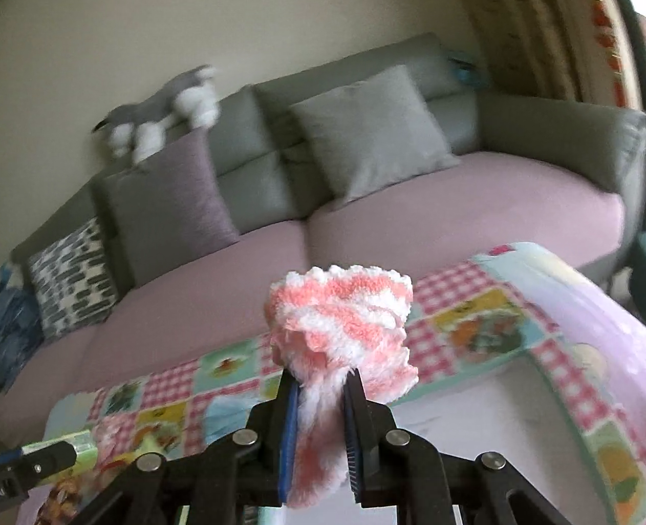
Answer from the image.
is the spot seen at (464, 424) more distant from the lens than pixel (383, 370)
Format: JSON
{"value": true}

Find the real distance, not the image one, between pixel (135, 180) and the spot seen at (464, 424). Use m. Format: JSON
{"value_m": 1.027}

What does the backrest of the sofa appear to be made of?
The backrest appears to be made of grey leather or a leather-like material.

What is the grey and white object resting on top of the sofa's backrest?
A plush toy animal

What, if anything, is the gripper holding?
The gripper is holding a fluffy pink and white striped cloth item.

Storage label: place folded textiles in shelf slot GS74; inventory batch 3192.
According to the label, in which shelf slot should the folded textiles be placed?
Shelf slot GS74

